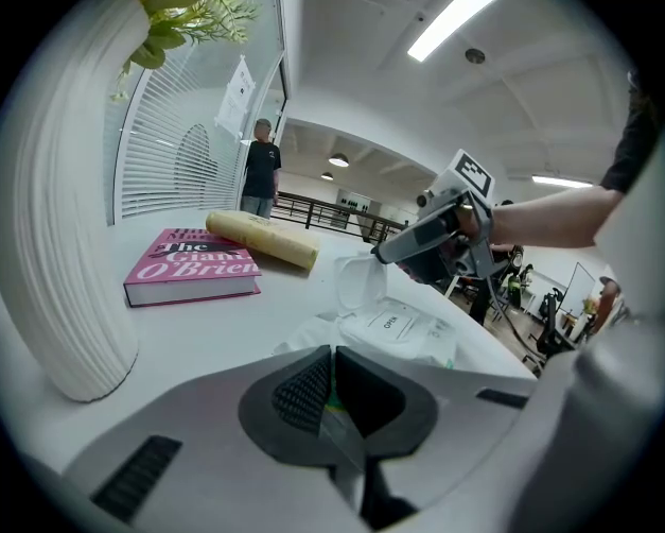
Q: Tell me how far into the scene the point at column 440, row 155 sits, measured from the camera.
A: Looking through the camera, the point at column 440, row 155 is about 2.30 meters away.
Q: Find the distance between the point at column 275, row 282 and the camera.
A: The point at column 275, row 282 appears at a camera distance of 0.24 meters.
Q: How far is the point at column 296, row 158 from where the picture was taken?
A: The photo places the point at column 296, row 158 at a depth of 3.44 meters.
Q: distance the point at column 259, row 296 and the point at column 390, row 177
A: The straight-line distance between the point at column 259, row 296 and the point at column 390, row 177 is 4.36 meters.
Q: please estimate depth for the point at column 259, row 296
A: From the viewpoint of this photo, the point at column 259, row 296 is 0.20 meters away.
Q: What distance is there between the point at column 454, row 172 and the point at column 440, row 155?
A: The distance from the point at column 454, row 172 to the point at column 440, row 155 is 3.47 meters.
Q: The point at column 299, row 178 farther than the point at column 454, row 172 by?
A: Taking the point at column 454, row 172 as the reference, the point at column 299, row 178 is farther away by 3.52 meters.
